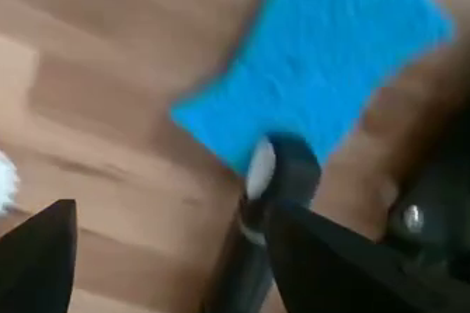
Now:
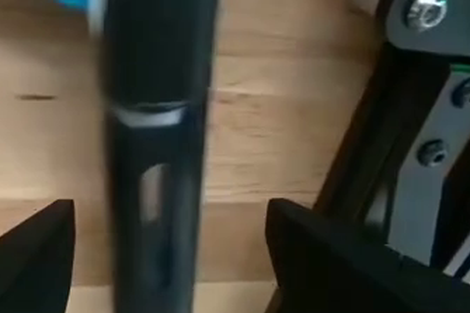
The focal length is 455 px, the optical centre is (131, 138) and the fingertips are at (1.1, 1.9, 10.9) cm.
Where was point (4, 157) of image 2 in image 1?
[162, 229]
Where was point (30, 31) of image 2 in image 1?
[202, 170]
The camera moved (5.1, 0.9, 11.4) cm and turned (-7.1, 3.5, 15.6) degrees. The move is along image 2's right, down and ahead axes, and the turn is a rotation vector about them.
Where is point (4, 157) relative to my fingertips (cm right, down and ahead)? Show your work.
Match in image 1: (162, 229)
Lens distortion: small
Corrected for the turn = (162, 229) rotated by (7.1, -3.5, -15.6) degrees = (150, 164)
Parallax in x = 150 − 4 = 146 px
Pixels from centre = 150 − 131 = 19 px
Depth = (focal length × move right − pixels from centre × move ahead) / parallax = (455 × 5.1 − 19 × 11.4) / 146 = (2320.5 − 216.6) / 146 = 2103.9 / 146 = 14.4 cm
Right of the camera = (x − centre x) × depth / focal length = (4 − 131) × 14.4 / 455 = -4.0 cm
Down from the camera = (y − centre y) × depth / focal length = (157 − 138) × 14.4 / 455 = 0.6 cm
From the fingertips = (right, down, depth) − fingertips = (-4.0, 0.6, 14.4) − (1.1, 1.9, 10.9) = (-5.1, -1.3, 3.5) cm
Would the fingertips close on that exact spot? no
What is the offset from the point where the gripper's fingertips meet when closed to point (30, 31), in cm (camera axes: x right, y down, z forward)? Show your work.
Match in image 1: (202, 170)
Lens distortion: small
Corrected for the turn = (202, 170) rotated by (7.1, -3.5, -15.6) degrees = (172, 98)
Parallax in x = 172 − 30 = 142 px
Pixels from centre = 172 − 131 = 41 px
Depth = (focal length × move right − pixels from centre × move ahead) / parallax = (455 × 5.1 − 41 × 11.4) / 142 = (2320.5 − 467.4) / 142 = 1853.1 / 142 = 13.0 cm
Right of the camera = (x − centre x) × depth / focal length = (30 − 131) × 13.0 / 455 = -2.9 cm
Down from the camera = (y − centre y) × depth / focal length = (31 − 138) × 13.0 / 455 = -3.1 cm
From the fingertips = (right, down, depth) − fingertips = (-2.9, -3.1, 13.0) − (1.1, 1.9, 10.9) = (-4.0, -5.0, 2.1) cm
Would the fingertips close on that exact spot? no
